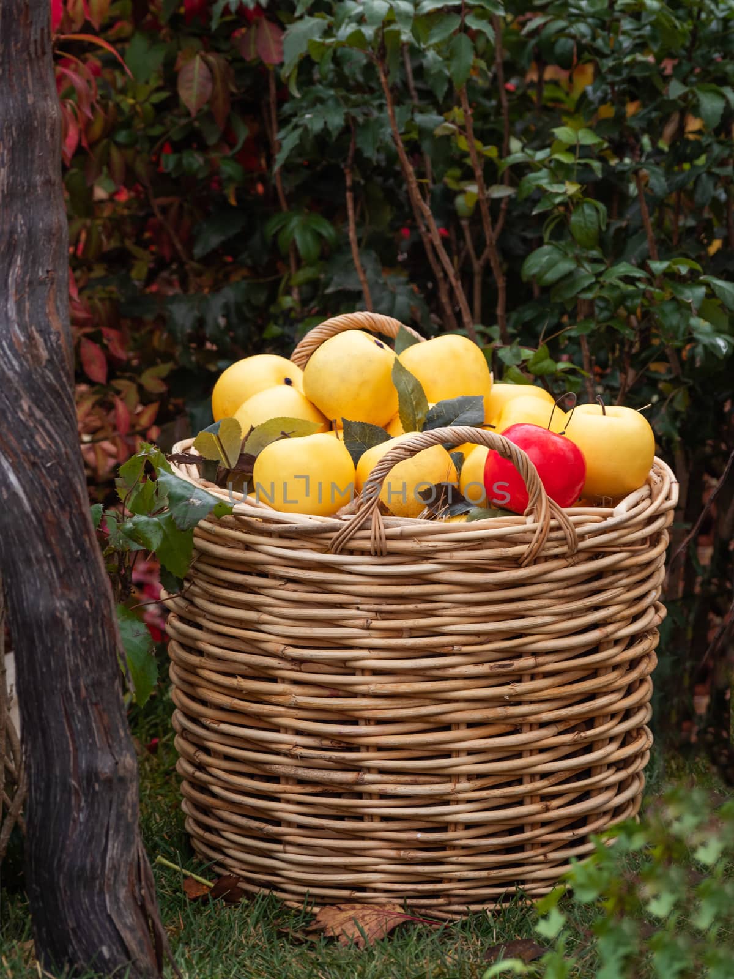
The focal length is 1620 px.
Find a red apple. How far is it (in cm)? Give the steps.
Pixel: (547, 464)
Edges: (484, 480), (583, 459)
Apparent size = √((583 − 484)² + (480 − 459)²) = 101 px
Actual size ≈ 8.0 cm
Depth = focal length × actual size / apparent size = 1620 × 8.0 / 101 = 128.3 cm
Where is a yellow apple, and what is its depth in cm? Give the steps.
Pixel: (611, 448)
Edges: (593, 404), (629, 492)
Apparent size = √((629 − 593)² + (492 − 404)²) = 95 px
Actual size ≈ 7.9 cm
Depth = focal length × actual size / apparent size = 1620 × 7.9 / 95 = 134.7 cm
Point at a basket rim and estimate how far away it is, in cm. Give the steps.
Pixel: (443, 528)
Edges: (174, 469), (670, 508)
Apparent size = √((670 − 174)² + (508 − 469)²) = 498 px
Actual size ≈ 39.0 cm
Depth = focal length × actual size / apparent size = 1620 × 39.0 / 498 = 126.9 cm
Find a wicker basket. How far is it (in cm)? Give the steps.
Pixel: (417, 690)
Edges: (182, 763), (662, 607)
Apparent size = √((662 − 182)² + (763 − 607)²) = 505 px
Actual size ≈ 39.8 cm
Depth = focal length × actual size / apparent size = 1620 × 39.8 / 505 = 127.7 cm
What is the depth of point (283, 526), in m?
1.26
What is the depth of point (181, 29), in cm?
181.5
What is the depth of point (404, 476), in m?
1.32
